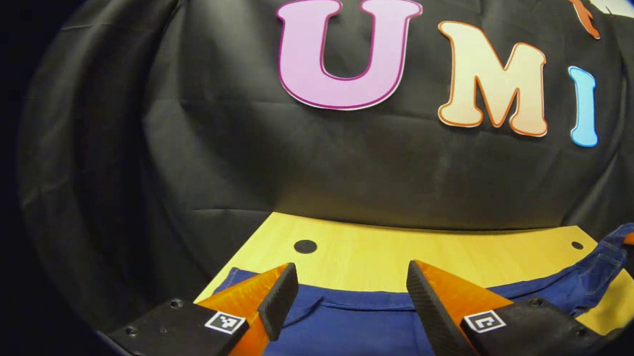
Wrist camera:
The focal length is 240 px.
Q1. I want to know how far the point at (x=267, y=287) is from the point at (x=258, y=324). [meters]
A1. approximately 0.03 meters

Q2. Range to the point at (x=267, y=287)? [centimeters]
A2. approximately 11 centimeters

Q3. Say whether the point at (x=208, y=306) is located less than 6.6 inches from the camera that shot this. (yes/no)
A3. yes

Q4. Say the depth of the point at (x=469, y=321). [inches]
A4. approximately 2 inches

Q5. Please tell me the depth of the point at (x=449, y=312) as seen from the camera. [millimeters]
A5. approximately 74 millimeters

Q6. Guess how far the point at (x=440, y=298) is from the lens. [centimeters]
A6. approximately 9 centimeters

